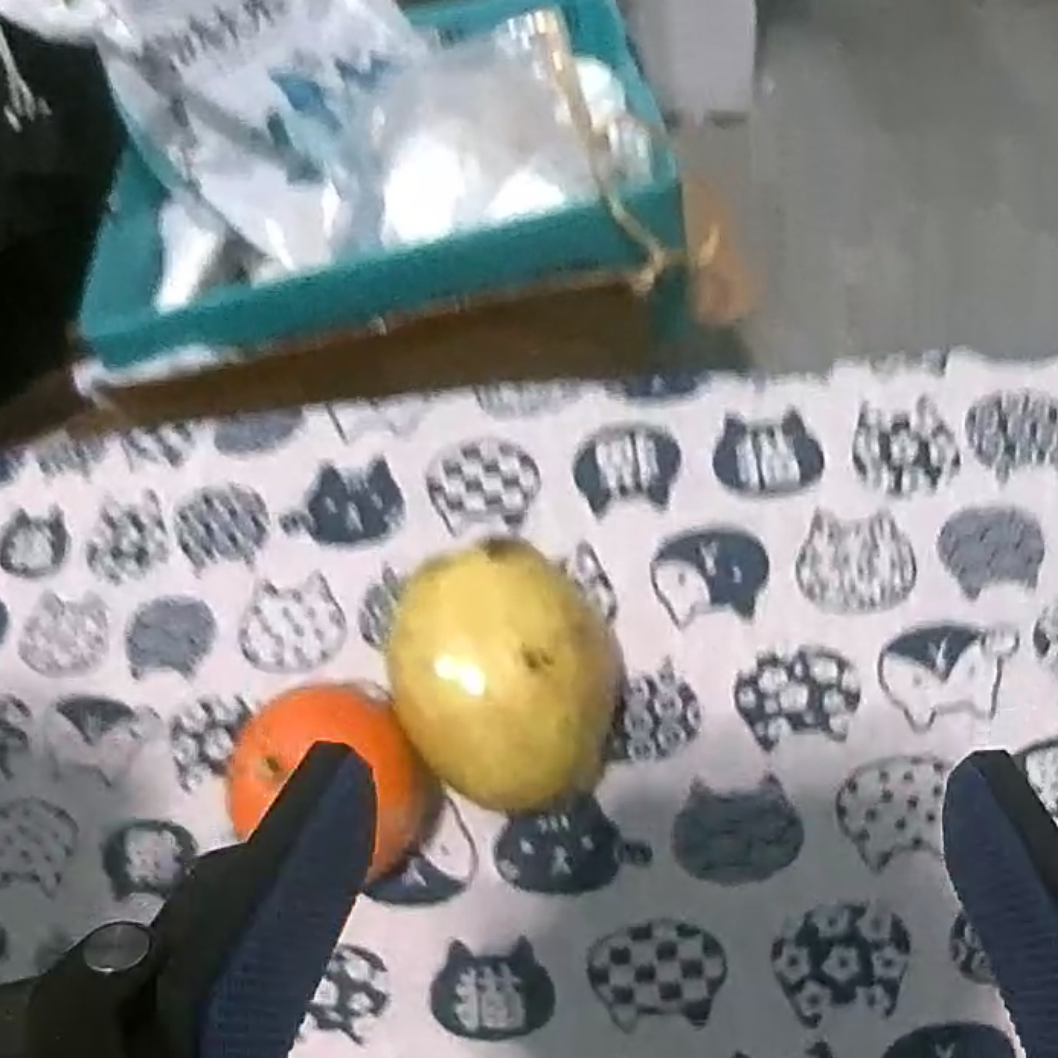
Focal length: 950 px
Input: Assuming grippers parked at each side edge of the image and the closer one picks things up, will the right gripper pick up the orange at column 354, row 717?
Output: no
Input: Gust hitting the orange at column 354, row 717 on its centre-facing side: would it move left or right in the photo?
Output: left
